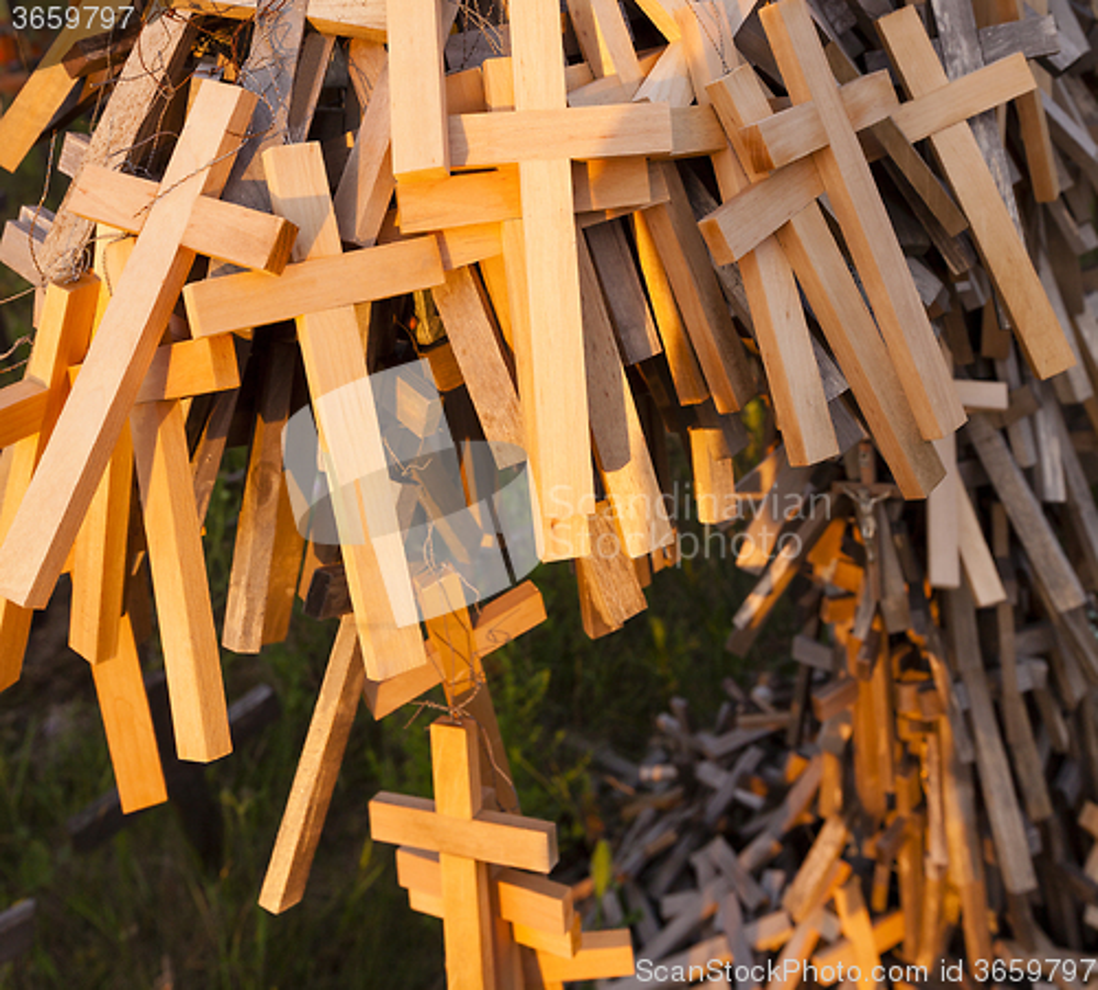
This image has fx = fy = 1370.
the large wooden cross at <820, 282> length estimate: 29.0 cm
the large wooden cross at <820, 282> z distance from camera: 85.6 cm
